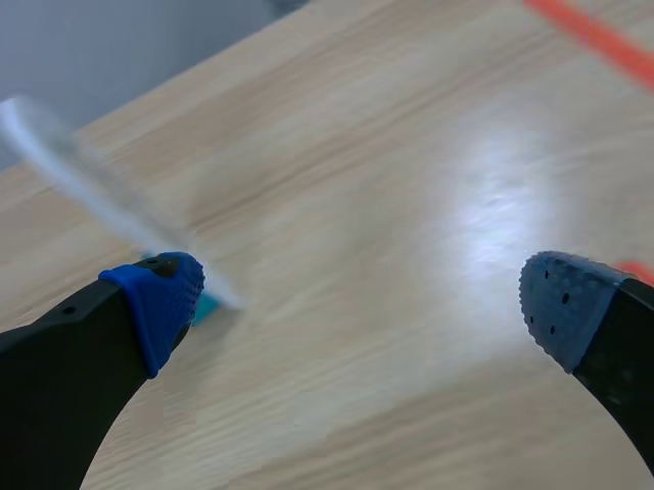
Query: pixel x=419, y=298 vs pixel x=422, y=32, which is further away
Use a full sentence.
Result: Measured from the camera, the farther of pixel x=419, y=298 and pixel x=422, y=32 is pixel x=422, y=32.
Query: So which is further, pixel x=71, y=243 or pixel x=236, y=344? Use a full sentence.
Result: As for pixel x=71, y=243 and pixel x=236, y=344, the farther away is pixel x=71, y=243.
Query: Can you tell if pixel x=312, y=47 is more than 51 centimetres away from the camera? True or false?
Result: False.
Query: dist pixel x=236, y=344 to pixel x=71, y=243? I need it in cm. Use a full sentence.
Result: A straight line from pixel x=236, y=344 to pixel x=71, y=243 would be 20.6 centimetres long.
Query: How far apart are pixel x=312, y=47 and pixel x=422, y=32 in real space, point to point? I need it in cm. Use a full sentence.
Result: The distance of pixel x=312, y=47 from pixel x=422, y=32 is about 10.4 centimetres.
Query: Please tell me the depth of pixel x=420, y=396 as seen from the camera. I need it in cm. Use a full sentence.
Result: The depth of pixel x=420, y=396 is 20.5 centimetres.
